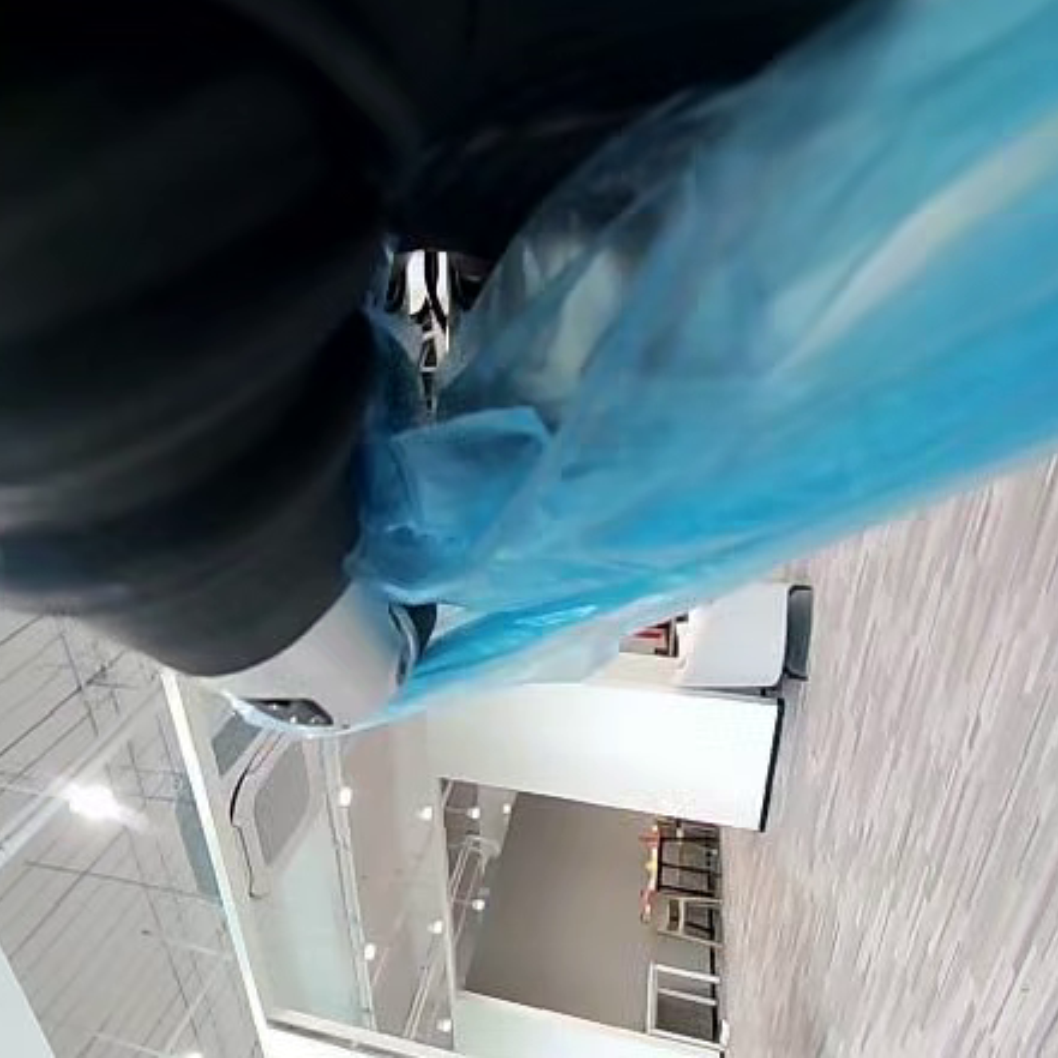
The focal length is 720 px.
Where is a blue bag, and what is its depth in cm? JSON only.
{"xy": [852, 279], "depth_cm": 7.6}
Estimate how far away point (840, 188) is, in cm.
7.4
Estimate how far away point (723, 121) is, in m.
0.080
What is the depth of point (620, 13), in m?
0.076
